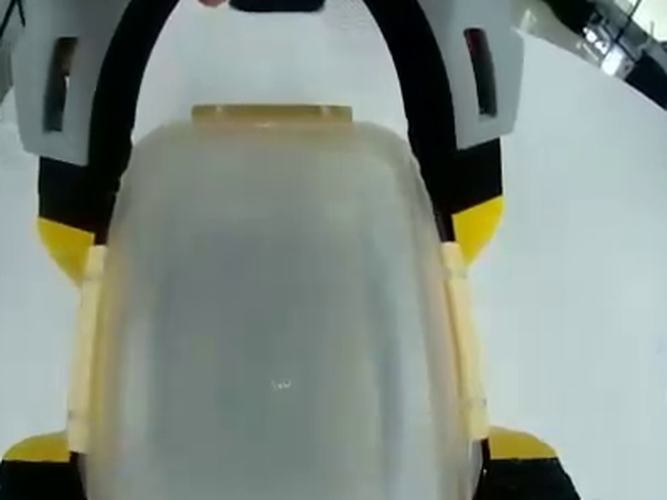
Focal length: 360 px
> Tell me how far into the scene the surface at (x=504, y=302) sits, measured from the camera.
19.6 cm
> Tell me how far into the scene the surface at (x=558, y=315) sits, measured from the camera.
20.0 cm
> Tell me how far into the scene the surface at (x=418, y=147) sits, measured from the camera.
9.4 cm
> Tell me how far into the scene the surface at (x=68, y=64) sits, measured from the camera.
5.5 cm
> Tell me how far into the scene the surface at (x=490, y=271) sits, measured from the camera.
20.3 cm
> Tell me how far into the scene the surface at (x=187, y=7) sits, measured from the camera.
29.5 cm
